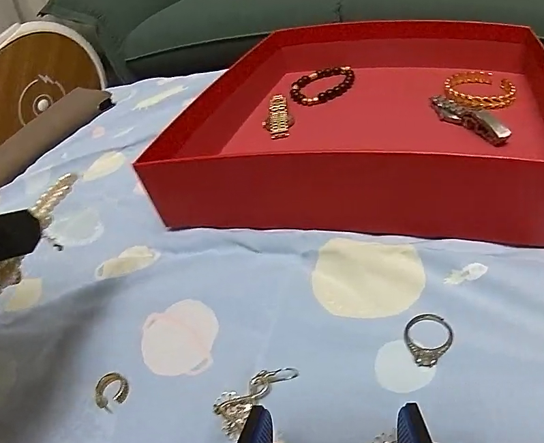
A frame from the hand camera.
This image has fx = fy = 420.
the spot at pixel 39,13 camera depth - 1.20 metres.
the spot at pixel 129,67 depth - 1.21 metres.
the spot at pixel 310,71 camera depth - 0.40 metres.
